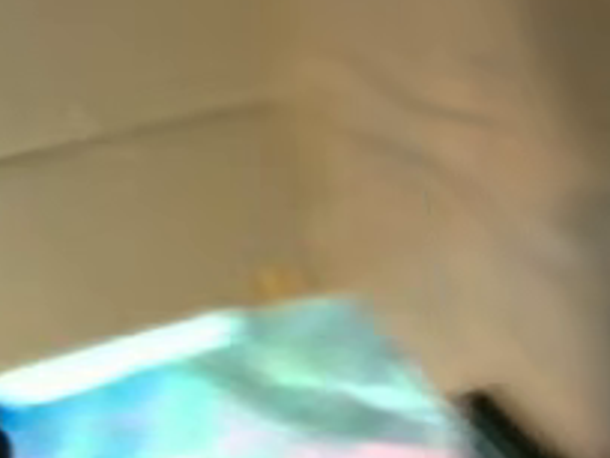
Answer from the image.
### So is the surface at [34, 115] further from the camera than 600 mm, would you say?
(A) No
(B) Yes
B

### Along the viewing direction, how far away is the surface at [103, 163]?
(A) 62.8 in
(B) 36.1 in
B

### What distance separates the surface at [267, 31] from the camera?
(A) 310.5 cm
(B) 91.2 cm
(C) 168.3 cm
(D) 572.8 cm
B

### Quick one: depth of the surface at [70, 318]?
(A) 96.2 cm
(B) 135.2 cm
A

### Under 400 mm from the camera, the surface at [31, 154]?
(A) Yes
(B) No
B

